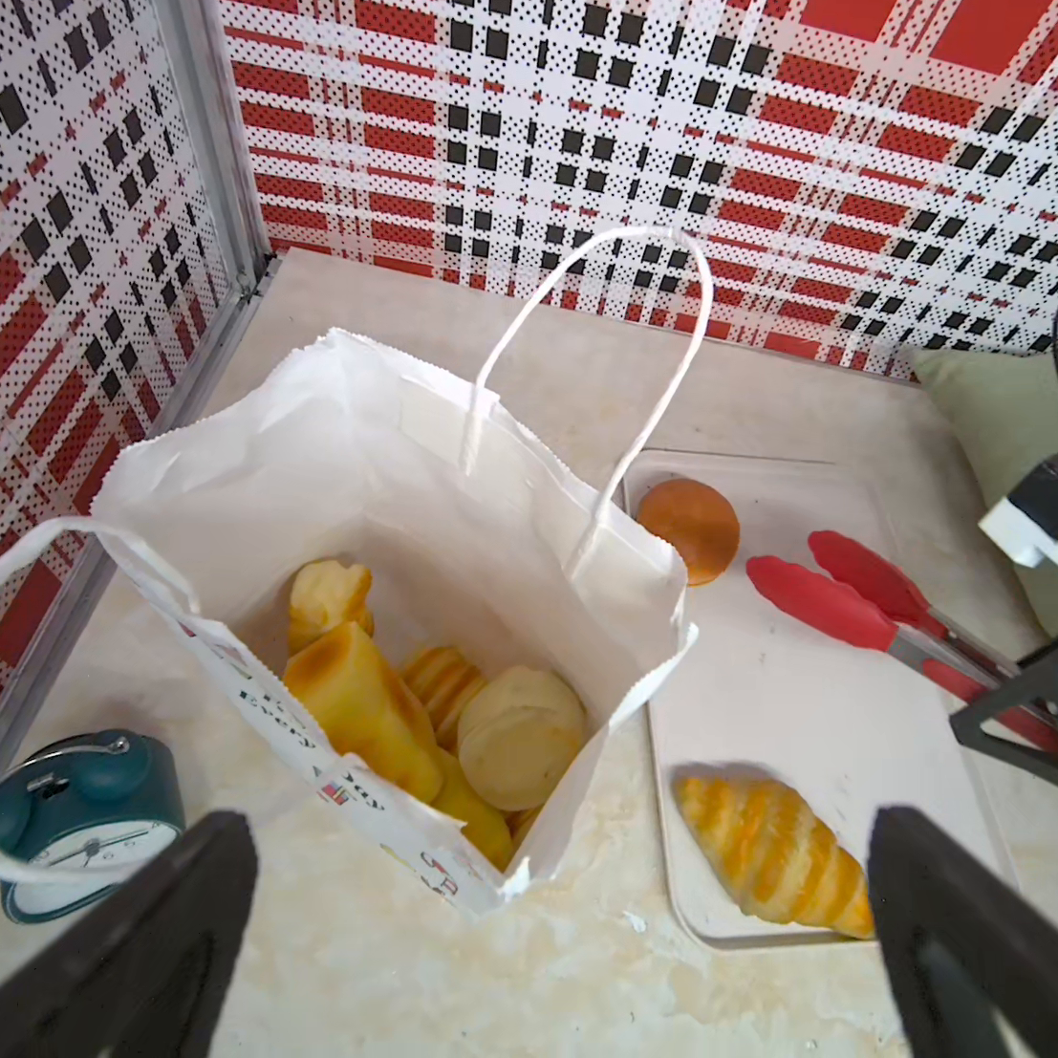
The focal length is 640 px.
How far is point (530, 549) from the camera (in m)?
0.348
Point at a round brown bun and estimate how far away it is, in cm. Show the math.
Position in the image: (688, 526)
Opposite edges: (660, 483), (727, 566)
Span in pixels = sqrt((727 - 660)**2 + (566 - 483)**2) = 107 px
Actual span ~ 8.8 cm
Distance = focal length * actual span / span in pixels = 640 * 8.8 / 107 = 52.6 cm
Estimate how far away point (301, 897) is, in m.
0.400
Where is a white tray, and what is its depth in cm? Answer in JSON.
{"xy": [771, 705], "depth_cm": 52.1}
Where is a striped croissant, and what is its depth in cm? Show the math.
Position in the image: (771, 849)
Opposite edges: (730, 897), (819, 819)
Span in pixels = sqrt((819 - 730)**2 + (897 - 819)**2) = 118 px
Actual span ~ 7.7 cm
Distance = focal length * actual span / span in pixels = 640 * 7.7 / 118 = 41.8 cm
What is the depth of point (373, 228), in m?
0.703
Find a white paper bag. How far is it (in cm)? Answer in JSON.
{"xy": [424, 465], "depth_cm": 34.4}
